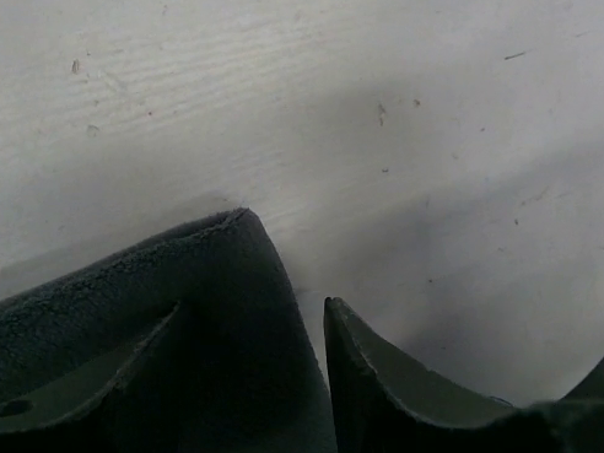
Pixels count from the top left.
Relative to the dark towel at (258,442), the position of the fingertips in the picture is higher.
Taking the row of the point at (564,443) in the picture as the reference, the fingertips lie above it.
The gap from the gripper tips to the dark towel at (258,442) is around 5.3 cm.
